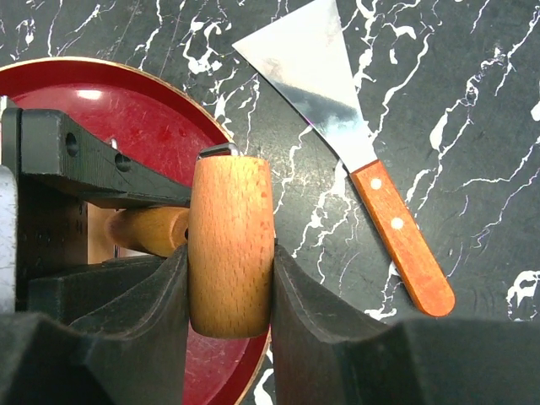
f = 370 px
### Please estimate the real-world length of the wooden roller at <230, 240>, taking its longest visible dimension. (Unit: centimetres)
5.9 cm

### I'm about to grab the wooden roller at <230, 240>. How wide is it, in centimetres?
2.9 cm

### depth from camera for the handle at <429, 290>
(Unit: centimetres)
24.8 cm

